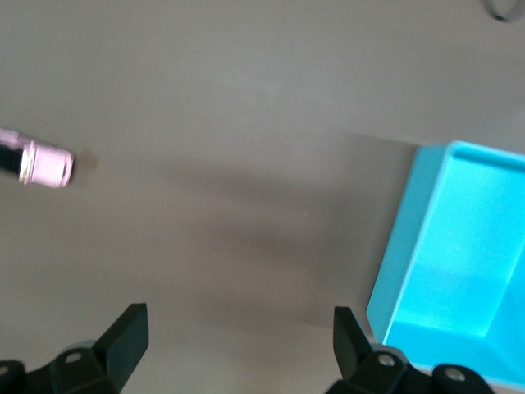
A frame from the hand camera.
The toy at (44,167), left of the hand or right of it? Left.
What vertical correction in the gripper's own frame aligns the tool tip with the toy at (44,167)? 0.070 metres up.
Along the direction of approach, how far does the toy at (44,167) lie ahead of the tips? Approximately 0.315 metres.
